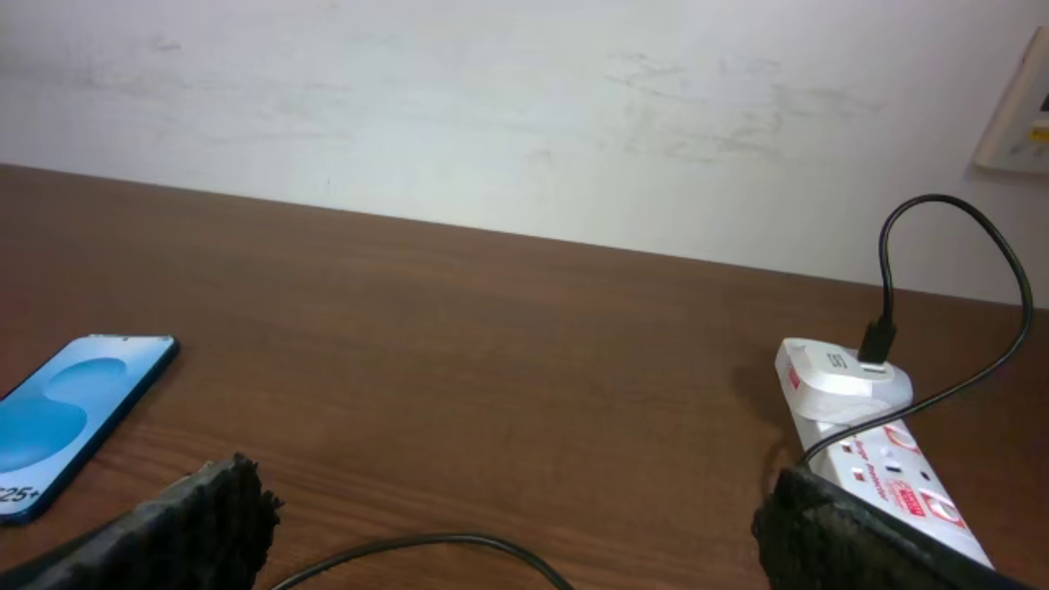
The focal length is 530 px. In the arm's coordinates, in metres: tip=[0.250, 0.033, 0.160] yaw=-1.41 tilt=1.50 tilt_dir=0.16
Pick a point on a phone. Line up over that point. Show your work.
Phone: pixel (68, 407)
Where the gripper would land: below the image
Gap right in the image ≈ -0.273 m
Gap up in the image ≈ 0.186 m
Image right, in the arm's axes = (cos(yaw), sin(yaw)) = (cos(-1.41), sin(-1.41)) = (0.160, -0.987)
Image up, in the arm's axes = (-sin(yaw), cos(yaw)) = (0.987, 0.160)
Move = gap right × image right + gap up × image up = -0.273 × (0.160, -0.987) + 0.186 × (0.987, 0.160) = (0.140, 0.299) m
Target = tip + move = (0.250, 0.033) + (0.140, 0.299) = (0.390, 0.332) m
Distance to move = √(0.140² + 0.299²) = 0.330 m
Lined up to begin with (within 0.02 m)? 0.330 ≥ 0.02, so no
